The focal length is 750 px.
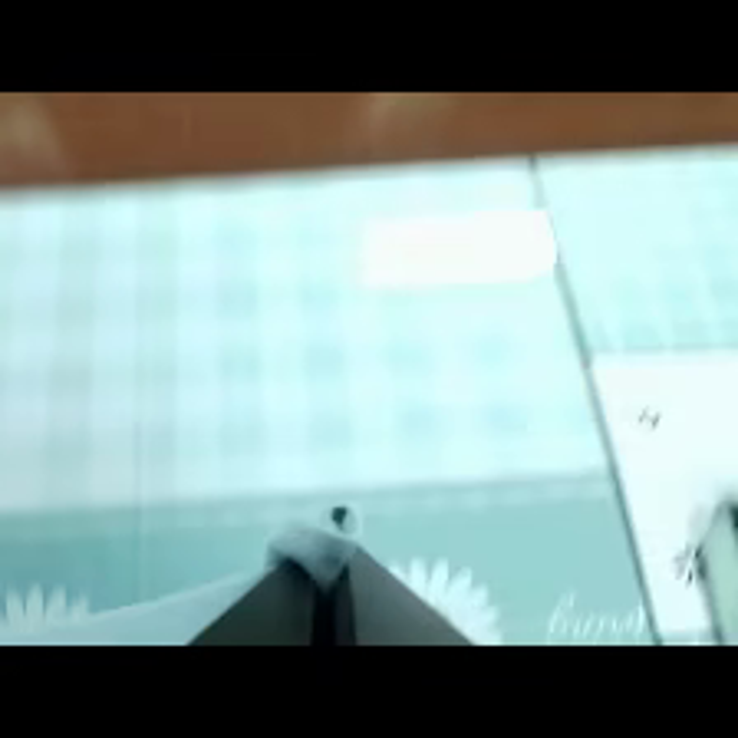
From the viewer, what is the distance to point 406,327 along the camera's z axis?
74.0 cm

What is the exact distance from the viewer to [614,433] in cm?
69.0

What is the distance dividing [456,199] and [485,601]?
1.398 feet

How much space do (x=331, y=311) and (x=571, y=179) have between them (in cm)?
31.0

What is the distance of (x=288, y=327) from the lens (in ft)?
2.43

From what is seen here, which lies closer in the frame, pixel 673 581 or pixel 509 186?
pixel 673 581

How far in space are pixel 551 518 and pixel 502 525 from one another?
0.04 meters

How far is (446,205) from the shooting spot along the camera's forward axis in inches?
31.70

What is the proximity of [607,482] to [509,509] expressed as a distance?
9.3 cm

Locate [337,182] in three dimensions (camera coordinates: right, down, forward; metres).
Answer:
(0.019, -0.248, 0.819)

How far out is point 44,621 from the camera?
24.32 inches

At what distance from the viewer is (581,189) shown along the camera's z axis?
0.81 metres

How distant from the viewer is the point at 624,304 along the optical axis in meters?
0.75

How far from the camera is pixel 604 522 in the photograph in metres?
0.65

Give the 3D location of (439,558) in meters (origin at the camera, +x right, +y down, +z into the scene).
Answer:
(0.101, 0.124, 0.638)

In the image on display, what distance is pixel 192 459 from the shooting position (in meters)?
0.68

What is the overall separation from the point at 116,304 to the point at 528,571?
0.46 metres

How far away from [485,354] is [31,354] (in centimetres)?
43.7

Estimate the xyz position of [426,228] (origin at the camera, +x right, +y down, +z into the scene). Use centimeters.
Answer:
(11.2, -19.2, 79.1)

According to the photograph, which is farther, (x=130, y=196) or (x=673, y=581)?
(x=130, y=196)
